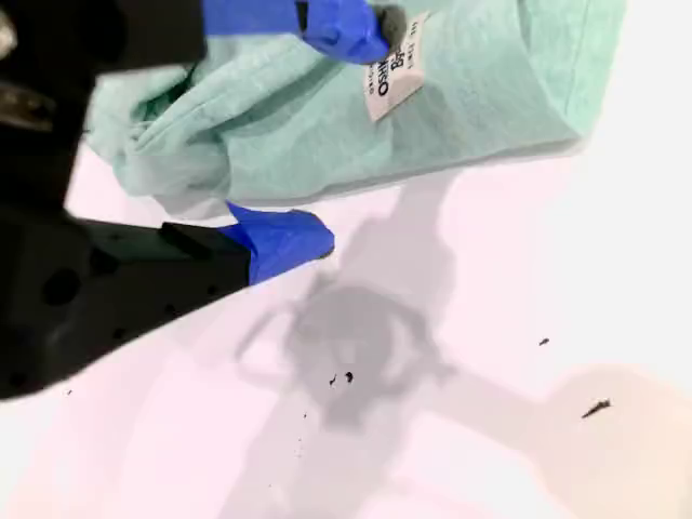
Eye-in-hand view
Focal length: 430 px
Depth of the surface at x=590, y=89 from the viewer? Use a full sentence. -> The camera sees the surface at x=590, y=89 at a depth of 8.5 centimeters.
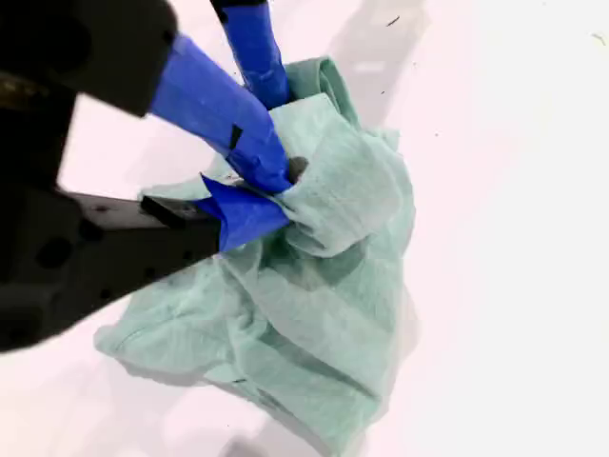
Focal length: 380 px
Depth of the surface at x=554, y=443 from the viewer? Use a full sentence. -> The camera sees the surface at x=554, y=443 at a depth of 10.3 centimeters.
